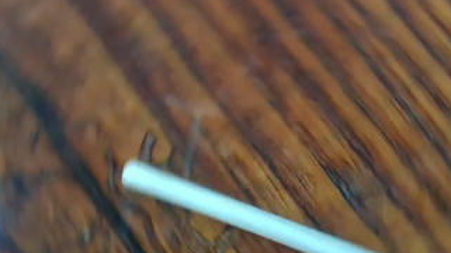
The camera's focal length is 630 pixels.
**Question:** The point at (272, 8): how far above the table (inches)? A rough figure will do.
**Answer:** about 0 in

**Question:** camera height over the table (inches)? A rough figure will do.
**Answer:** about 15 in

